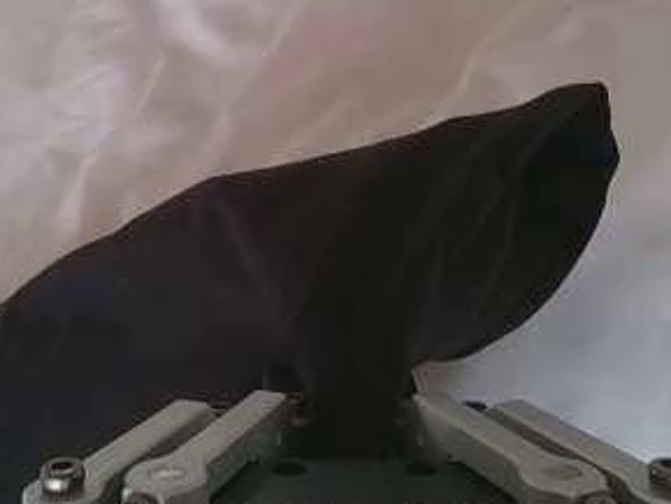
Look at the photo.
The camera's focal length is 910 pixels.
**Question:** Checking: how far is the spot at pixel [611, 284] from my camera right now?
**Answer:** about 27 cm

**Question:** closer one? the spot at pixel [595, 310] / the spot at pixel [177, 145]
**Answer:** the spot at pixel [595, 310]

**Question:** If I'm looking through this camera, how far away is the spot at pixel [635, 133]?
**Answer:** about 30 cm

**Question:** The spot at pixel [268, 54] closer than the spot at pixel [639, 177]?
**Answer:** no

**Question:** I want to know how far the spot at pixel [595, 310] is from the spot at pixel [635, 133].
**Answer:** about 7 cm

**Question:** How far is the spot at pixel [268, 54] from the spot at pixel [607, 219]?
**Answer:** about 24 cm

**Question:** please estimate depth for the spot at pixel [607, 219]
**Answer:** about 28 cm

